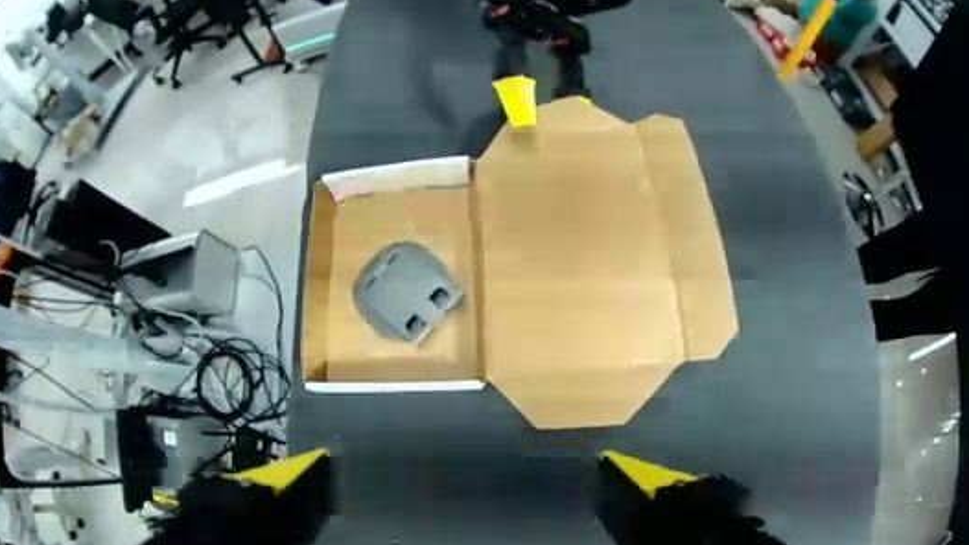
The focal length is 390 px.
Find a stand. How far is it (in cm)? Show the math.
Location: (406, 289)
Opposite edges: (370, 326), (438, 258)
Size in pixels = √((438 - 370)² + (326 - 258)²) = 96 px
Real size ≈ 8.4 cm
Depth = focal length × real size / size in pixels = 390 × 8.4 / 96 = 34.1 cm
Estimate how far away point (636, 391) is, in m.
0.24
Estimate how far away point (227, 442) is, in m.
0.97
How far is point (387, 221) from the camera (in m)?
0.36
